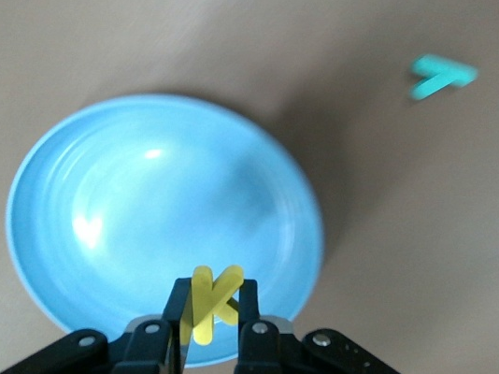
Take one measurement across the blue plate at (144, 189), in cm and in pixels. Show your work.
Actual size ≈ 18.9 cm
Edge pixels: (7, 231), (312, 195)
Size in the image = √((312 - 7)² + (231 - 195)²) = 307 px
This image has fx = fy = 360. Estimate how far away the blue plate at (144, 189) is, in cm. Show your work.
Depth = focal length × actual size / size in the image = 360 × 18.9 / 307 = 22.2 cm
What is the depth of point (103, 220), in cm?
24.1
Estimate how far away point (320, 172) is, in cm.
23.5
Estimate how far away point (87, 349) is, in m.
0.105
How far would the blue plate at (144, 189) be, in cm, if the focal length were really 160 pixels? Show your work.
Depth = focal length × actual size / size in the image = 160 × 18.9 / 307 = 9.9 cm
